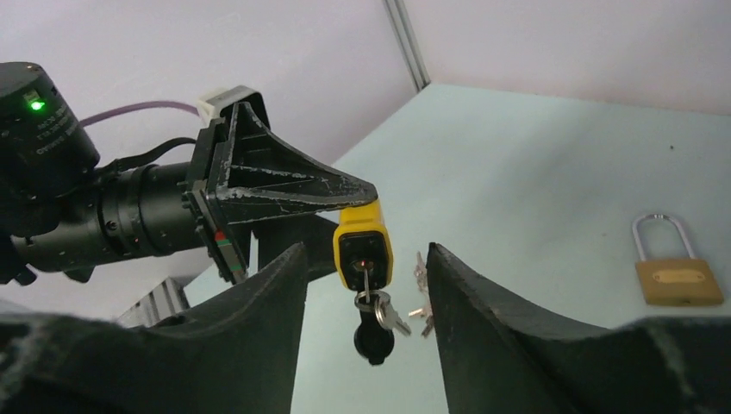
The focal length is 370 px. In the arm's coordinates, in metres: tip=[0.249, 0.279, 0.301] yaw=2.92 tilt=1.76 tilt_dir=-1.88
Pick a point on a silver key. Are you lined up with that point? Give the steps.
Silver key: at (389, 319)
Spot straight below the gripper: below the picture
Offset right in the picture ≈ -0.013 m
Offset up in the picture ≈ 0.006 m
Picture right, in the arm's axes = (cos(yaw), sin(yaw)) = (cos(2.92), sin(2.92)) = (-0.976, 0.220)
Picture up, in the arm's axes = (-sin(yaw), cos(yaw)) = (-0.220, -0.976)
Move = offset right * picture right + offset up * picture up = -0.013 * (-0.976, 0.220) + 0.006 * (-0.220, -0.976) = (0.011, -0.009) m
New position = tip + move = (0.249, 0.279) + (0.011, -0.009) = (0.260, 0.270) m
Distance to move = sqrt(0.011^2 + (-0.009)^2) = 0.014 m
Lined up (within 0.02 m)? 0.014 < 0.02, so yes
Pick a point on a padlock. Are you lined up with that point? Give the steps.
Padlock: at (678, 282)
Spot straight below the gripper: below the picture
Offset right in the picture ≈ 0.203 m
Offset up in the picture ≈ 0.118 m
Picture right, in the arm's axes = (cos(yaw), sin(yaw)) = (cos(2.92), sin(2.92)) = (-0.976, 0.220)
Picture up, in the arm's axes = (-sin(yaw), cos(yaw)) = (-0.220, -0.976)
Move = offset right * picture right + offset up * picture up = 0.203 * (-0.976, 0.220) + 0.118 * (-0.220, -0.976) = (-0.224, -0.071) m
New position = tip + move = (0.249, 0.279) + (-0.224, -0.071) = (0.025, 0.208) m
Distance to move = sqrt((-0.224)^2 + (-0.071)^2) = 0.235 m
Lined up (within 0.02 m)? 0.235 >= 0.02, so no
